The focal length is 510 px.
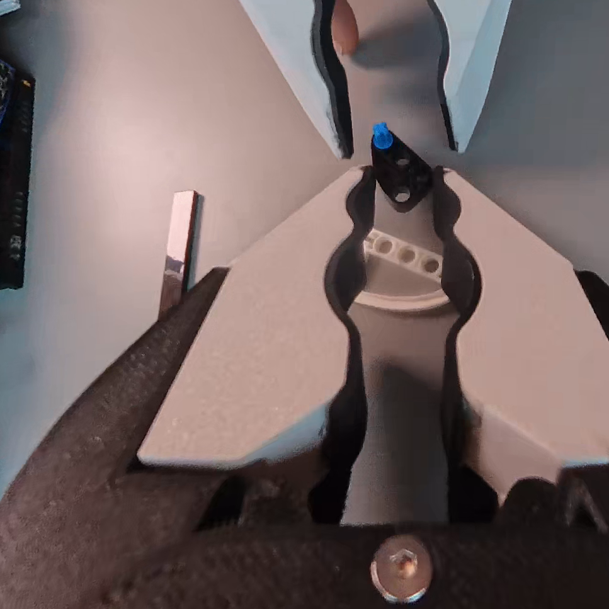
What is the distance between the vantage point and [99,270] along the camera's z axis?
0.20 meters

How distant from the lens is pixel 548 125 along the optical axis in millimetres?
143

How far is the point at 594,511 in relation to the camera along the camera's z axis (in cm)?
5.8

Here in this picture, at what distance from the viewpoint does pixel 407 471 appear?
0.474 feet

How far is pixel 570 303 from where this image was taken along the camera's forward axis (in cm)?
8.1

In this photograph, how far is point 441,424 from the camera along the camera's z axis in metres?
0.14

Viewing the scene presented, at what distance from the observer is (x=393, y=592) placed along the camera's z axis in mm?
57
